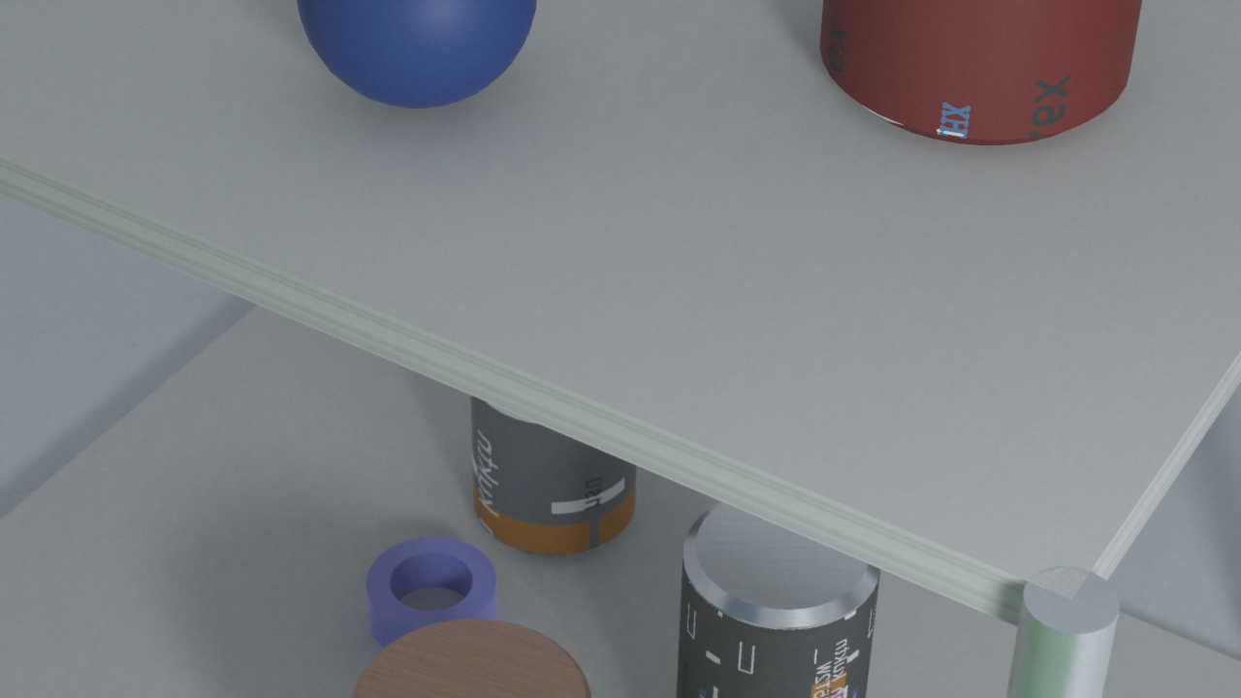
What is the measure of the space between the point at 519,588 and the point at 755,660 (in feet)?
0.61

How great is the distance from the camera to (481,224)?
2.203 ft

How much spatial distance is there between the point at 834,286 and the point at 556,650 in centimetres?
22.3

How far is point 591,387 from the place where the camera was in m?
0.62

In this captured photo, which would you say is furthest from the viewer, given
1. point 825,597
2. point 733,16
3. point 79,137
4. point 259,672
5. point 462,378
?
point 259,672

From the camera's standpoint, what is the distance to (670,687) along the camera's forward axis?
95.8 cm

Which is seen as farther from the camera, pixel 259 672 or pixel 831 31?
pixel 259 672

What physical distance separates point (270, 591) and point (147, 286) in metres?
0.23

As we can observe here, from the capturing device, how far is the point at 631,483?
1010 mm

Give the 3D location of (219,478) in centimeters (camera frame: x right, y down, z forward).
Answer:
(-16.6, 5.3, 104.4)

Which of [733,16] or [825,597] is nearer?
[733,16]

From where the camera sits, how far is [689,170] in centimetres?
69.3

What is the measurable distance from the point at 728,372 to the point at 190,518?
45.2 cm

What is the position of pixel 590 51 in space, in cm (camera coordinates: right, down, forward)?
(-0.9, -8.7, 73.8)

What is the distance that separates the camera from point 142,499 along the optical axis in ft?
3.39

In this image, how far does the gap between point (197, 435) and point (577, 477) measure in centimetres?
18.2

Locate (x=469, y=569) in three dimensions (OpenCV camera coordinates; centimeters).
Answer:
(-5.8, 8.5, 97.8)

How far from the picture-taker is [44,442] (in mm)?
1082

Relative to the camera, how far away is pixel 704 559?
83.7 cm

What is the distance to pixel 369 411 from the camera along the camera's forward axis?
107.9cm

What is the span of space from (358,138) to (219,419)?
1.293 ft

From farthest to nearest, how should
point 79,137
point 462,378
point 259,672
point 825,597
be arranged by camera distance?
point 259,672, point 825,597, point 79,137, point 462,378
